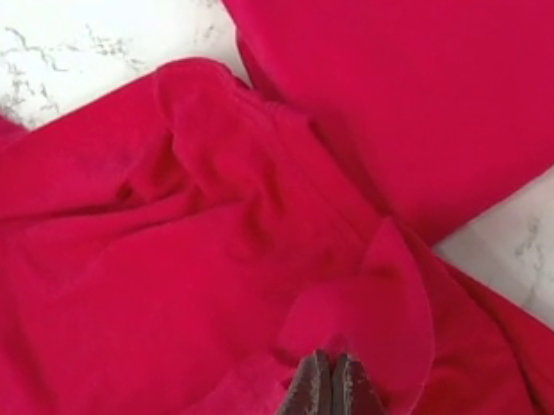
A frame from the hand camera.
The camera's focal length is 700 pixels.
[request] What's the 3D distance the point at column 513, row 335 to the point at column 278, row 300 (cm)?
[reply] It comes to 10.7 cm.
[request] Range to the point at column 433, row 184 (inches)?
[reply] Depth: 10.2 in.
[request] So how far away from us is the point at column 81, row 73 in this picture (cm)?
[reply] Close to 42.0 cm.
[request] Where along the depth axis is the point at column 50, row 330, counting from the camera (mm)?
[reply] 387 mm from the camera.
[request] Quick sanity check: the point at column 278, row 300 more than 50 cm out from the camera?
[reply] nope
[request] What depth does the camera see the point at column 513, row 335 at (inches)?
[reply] It's roughly 9.8 in from the lens.
